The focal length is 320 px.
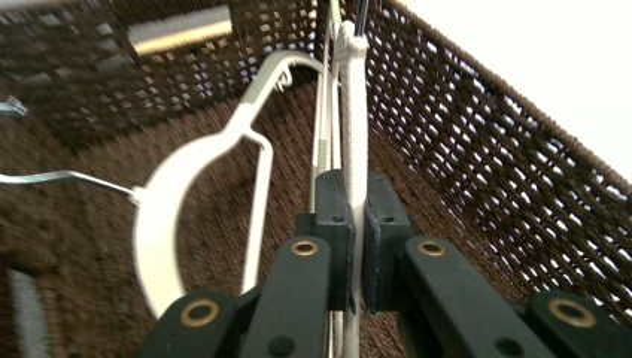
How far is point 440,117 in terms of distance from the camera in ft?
0.79

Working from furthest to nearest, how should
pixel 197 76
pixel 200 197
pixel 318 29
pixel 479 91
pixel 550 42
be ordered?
pixel 550 42
pixel 318 29
pixel 197 76
pixel 200 197
pixel 479 91

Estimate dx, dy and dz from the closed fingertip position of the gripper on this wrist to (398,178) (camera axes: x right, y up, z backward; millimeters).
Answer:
(64, 8, -175)

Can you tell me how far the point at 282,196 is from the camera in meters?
0.27

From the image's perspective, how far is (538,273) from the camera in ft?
0.73

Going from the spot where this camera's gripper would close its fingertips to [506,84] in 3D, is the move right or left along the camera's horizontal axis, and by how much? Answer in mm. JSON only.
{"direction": "right", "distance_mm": 100}

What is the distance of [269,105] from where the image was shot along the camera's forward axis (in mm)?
322

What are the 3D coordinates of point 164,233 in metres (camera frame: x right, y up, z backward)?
(-0.077, -0.028, -0.165)

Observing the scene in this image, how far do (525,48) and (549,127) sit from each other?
0.34 metres

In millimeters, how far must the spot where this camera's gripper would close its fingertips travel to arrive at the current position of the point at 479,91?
141

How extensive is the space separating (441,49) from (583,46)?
0.39m

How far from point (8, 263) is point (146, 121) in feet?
0.59

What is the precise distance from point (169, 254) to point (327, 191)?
106 mm

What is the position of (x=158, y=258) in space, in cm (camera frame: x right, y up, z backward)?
(-7.8, -3.9, -15.9)

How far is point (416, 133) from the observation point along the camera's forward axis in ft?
0.88

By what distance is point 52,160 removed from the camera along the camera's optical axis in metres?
0.23

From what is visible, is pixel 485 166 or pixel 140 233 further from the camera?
pixel 485 166

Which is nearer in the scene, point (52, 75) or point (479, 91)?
point (479, 91)

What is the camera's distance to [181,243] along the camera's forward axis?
0.24m

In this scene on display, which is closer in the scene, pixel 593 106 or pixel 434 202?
pixel 434 202

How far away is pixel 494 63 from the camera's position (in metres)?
0.41

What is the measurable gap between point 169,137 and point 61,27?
4.18 inches

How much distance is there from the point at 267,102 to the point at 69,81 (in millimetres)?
159

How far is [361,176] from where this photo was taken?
9.0cm

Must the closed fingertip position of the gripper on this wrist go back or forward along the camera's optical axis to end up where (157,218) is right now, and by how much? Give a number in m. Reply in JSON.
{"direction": "forward", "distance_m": 0.053}

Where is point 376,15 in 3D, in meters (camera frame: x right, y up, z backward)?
(0.046, 0.127, -0.250)

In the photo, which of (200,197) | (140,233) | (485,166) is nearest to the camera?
(140,233)
